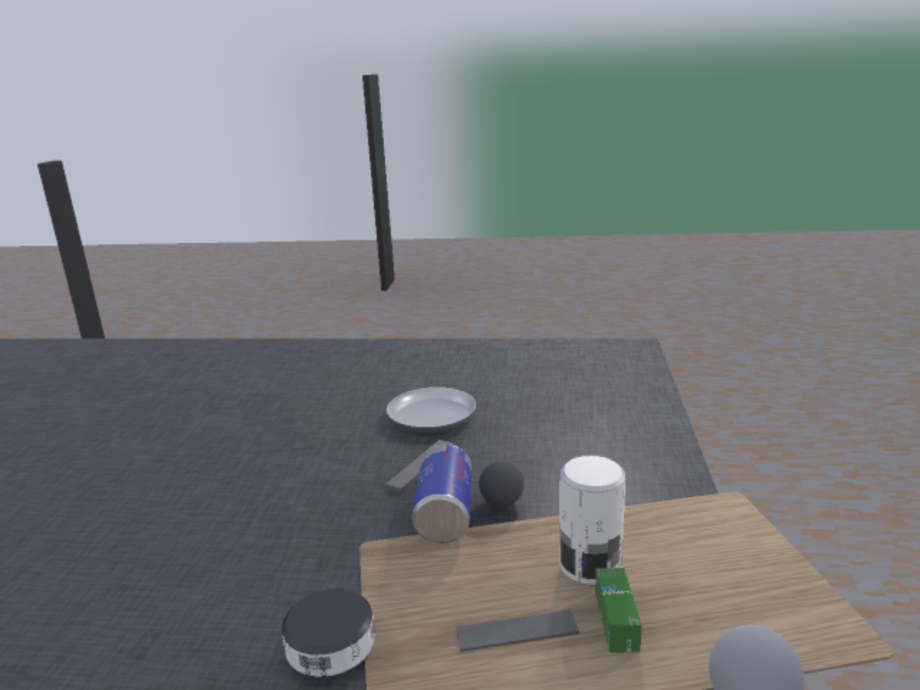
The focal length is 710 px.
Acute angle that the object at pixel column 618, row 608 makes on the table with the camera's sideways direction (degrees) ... 89
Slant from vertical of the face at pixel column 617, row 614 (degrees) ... 89
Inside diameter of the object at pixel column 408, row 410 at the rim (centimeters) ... 13.8
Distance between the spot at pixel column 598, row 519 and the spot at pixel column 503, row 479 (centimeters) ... 17.5
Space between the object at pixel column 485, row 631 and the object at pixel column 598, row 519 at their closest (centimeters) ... 4.1
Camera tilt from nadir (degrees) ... 69
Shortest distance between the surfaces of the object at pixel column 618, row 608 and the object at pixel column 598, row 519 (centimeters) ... 0.8
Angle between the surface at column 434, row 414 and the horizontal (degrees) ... 0
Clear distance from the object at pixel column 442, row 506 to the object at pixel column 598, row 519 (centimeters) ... 10.6
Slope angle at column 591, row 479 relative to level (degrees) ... 2
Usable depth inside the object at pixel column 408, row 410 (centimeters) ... 1.6
